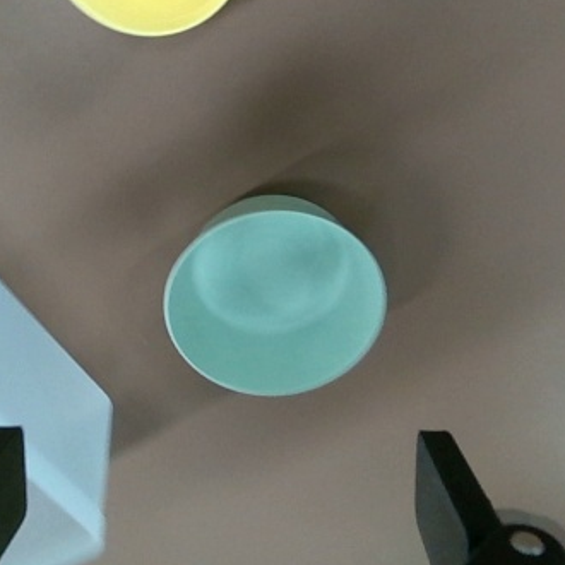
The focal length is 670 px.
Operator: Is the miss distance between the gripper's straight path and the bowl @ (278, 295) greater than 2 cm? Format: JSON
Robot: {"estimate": true}
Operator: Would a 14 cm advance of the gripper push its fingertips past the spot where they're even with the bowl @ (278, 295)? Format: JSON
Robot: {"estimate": false}
